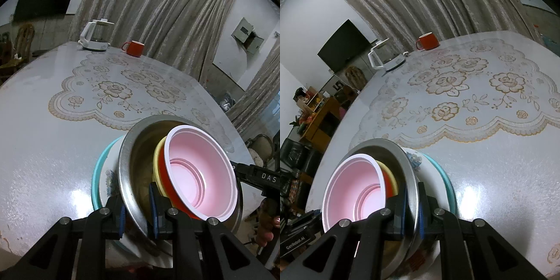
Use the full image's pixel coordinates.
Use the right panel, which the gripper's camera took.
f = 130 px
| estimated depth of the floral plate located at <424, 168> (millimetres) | 155 |
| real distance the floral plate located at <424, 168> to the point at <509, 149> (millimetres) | 122 |
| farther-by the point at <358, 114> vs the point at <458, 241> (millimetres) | 414 |
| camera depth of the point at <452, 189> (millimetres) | 161 |
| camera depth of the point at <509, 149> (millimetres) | 153 |
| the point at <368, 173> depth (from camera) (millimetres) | 160 |
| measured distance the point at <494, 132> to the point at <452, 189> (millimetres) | 105 |
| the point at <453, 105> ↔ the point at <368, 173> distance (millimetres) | 200 |
